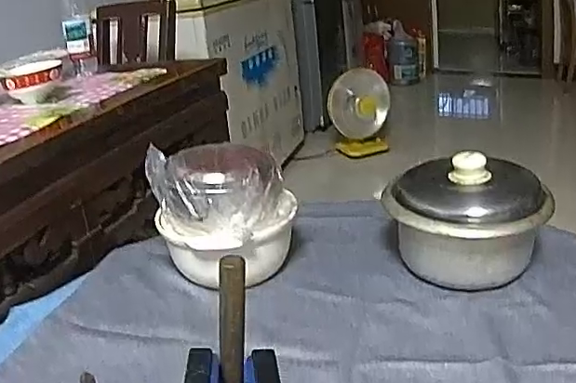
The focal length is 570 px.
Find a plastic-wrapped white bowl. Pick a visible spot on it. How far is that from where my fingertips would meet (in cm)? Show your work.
Where the fingertips would meet: pixel (228, 372), depth ≈ 12.9 cm
Plastic-wrapped white bowl: pixel (195, 254), depth ≈ 68.7 cm
Ahead = object depth − fingertip depth = 68.7 − 12.9 = 55.8 cm
Right of the fingertips ≈ -3.4 cm
Down from the fingertips ≈ 1.1 cm
Total distance = √(ahead² + right² + down²) = √(55.8² + (-3.4)² + 1.1²) = 55.9 cm
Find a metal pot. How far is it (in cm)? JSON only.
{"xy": [470, 216], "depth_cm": 59.4}
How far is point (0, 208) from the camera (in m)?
0.67
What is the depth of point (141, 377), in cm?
57.3
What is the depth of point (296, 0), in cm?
285.4
